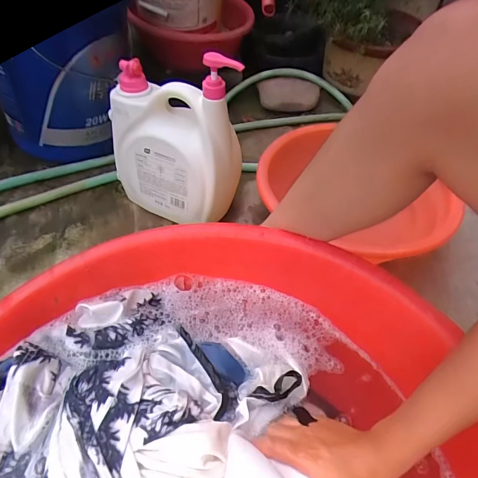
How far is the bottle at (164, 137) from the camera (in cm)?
67.1
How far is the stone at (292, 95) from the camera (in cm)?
105.7
